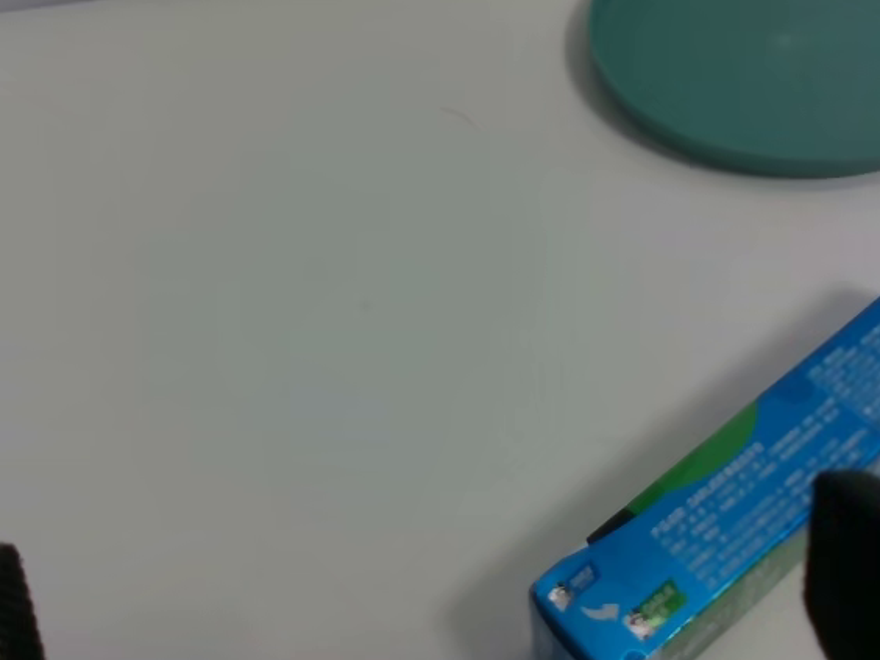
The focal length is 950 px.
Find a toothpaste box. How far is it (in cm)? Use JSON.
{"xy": [696, 548], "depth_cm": 32.4}
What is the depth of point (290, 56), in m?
0.620
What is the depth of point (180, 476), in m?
0.426
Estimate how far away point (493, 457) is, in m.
0.414
